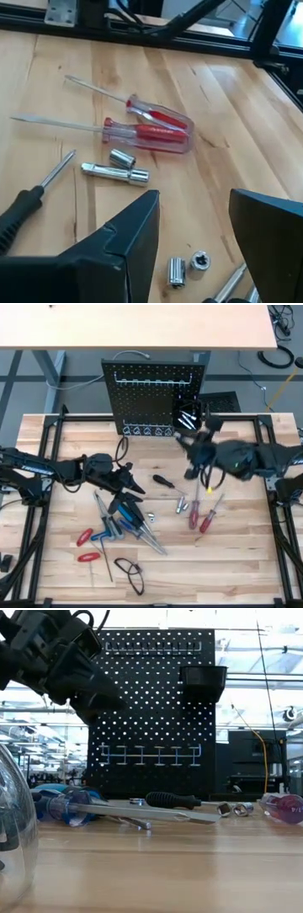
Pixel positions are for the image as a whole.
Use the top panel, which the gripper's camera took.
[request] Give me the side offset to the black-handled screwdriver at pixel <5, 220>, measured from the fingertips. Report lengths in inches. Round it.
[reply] 6in to the left
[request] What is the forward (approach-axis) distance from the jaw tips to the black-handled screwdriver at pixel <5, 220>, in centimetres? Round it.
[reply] 8cm
